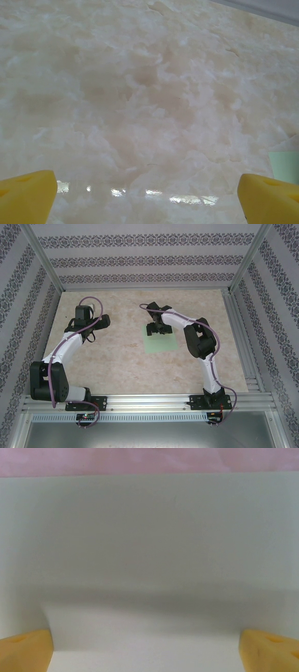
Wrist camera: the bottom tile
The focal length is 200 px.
(1) Need depth of the sheet at pixel (144, 540) from the camera. Answer in meters. Number only.
Solution: 0.081
(2) Tell me how far into the scene the spot at (251, 612) sits, measured from the camera. Answer in meters. Number only.
Solution: 0.091
(3) Say the depth of the spot at (94, 463). Answer in meters. Number only.
Solution: 0.072
